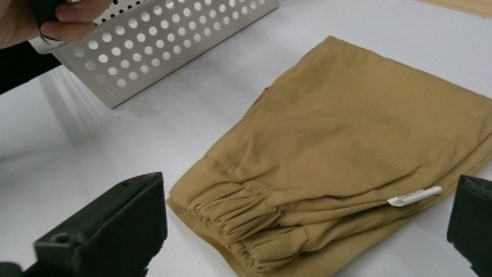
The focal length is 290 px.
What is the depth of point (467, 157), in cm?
19.2
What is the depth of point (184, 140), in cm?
28.1
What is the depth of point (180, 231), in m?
0.220
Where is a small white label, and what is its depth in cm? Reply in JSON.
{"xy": [403, 200], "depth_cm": 16.5}
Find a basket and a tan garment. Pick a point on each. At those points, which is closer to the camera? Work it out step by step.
Basket: pixel (153, 33), depth ≈ 31.6 cm
Tan garment: pixel (361, 131), depth ≈ 22.0 cm
Comparison: 22.0 < 31.6
Closer: tan garment
